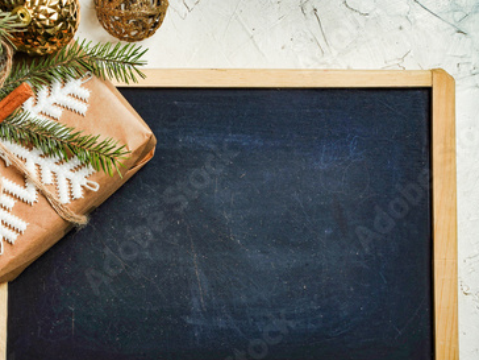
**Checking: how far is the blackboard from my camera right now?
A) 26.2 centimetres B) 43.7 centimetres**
B) 43.7 centimetres

